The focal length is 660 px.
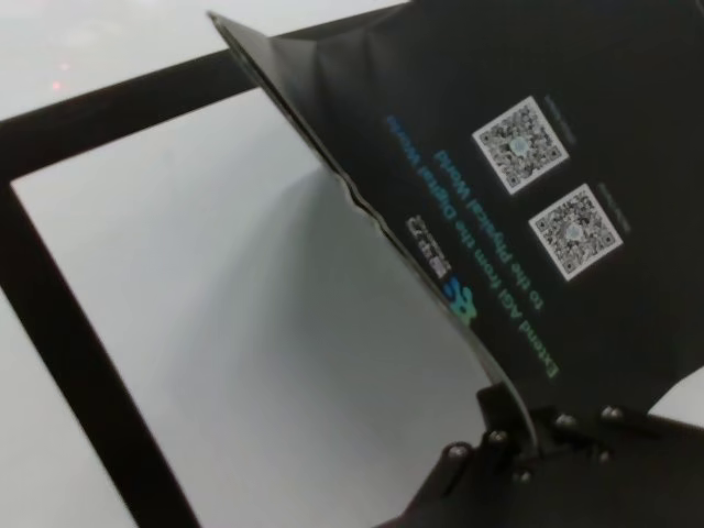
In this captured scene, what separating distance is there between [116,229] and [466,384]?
13.4 centimetres

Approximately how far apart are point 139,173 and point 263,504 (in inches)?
4.37

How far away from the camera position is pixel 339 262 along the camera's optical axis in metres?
0.238

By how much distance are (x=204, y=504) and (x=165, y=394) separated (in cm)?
3.5

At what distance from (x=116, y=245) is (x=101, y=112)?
43 mm

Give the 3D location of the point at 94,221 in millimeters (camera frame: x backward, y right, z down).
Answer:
(-200, -80, -16)

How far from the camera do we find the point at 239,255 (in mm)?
222

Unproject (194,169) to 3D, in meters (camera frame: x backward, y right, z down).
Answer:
(-0.220, -0.055, -0.035)

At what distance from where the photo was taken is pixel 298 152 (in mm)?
244

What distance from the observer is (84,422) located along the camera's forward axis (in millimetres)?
187

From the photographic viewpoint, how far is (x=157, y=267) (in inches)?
8.15

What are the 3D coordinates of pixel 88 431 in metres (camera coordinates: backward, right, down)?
(-0.188, -0.076, 0.044)

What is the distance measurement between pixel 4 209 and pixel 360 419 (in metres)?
0.127

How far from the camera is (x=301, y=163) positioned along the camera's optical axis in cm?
24.3

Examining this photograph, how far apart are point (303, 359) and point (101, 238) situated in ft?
0.243

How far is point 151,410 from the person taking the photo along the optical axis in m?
0.197

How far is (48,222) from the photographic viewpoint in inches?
7.59

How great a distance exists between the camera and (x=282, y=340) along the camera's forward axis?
8.71 inches
